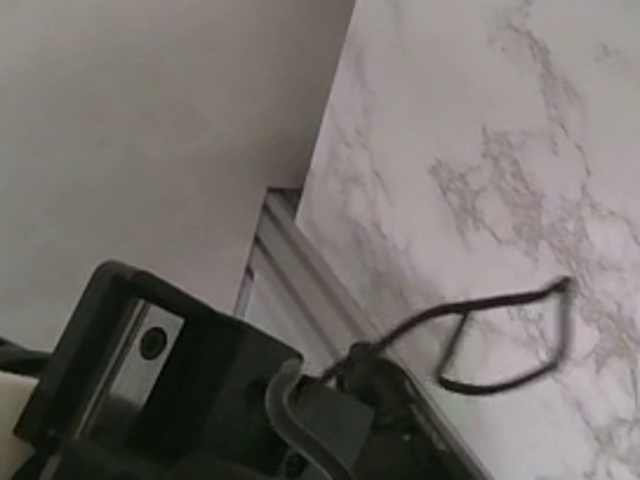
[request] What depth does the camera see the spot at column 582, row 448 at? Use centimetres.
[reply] Roughly 41.2 centimetres from the viewpoint.
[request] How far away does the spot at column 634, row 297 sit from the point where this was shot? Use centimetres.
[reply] Estimated at 39.1 centimetres.
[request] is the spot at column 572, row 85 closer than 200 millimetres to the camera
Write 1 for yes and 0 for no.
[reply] 0
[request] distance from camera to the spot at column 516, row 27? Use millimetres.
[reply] 485 millimetres, roughly.
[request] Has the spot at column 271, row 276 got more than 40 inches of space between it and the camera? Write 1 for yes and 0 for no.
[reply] 0
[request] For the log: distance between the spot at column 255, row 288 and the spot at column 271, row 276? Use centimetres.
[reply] Approximately 3.5 centimetres.
